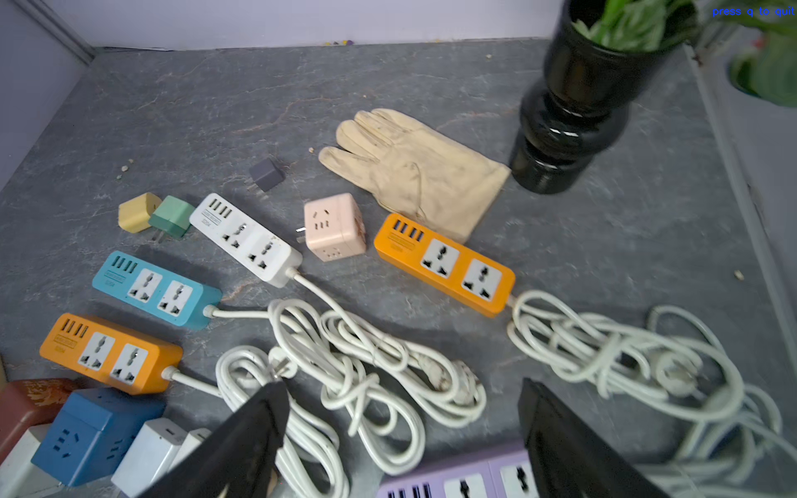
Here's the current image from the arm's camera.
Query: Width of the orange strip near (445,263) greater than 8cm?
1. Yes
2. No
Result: 2
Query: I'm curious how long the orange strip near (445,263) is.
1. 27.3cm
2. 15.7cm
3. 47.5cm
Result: 2
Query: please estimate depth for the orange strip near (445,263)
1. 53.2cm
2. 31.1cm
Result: 2
